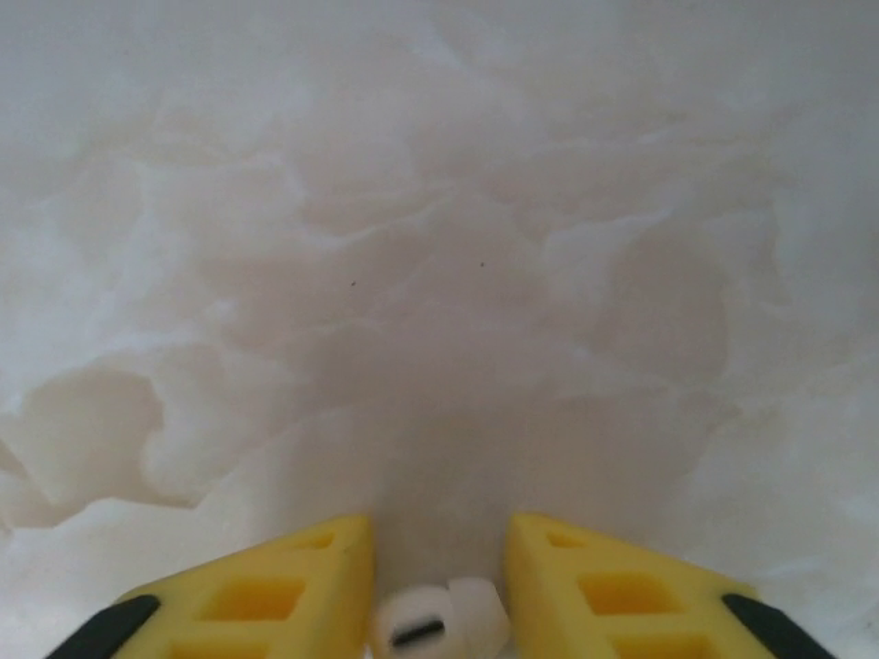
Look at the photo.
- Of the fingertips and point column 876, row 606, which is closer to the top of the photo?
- the fingertips
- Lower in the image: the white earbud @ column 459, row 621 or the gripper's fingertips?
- the white earbud @ column 459, row 621
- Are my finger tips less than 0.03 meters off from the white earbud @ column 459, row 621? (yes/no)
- yes
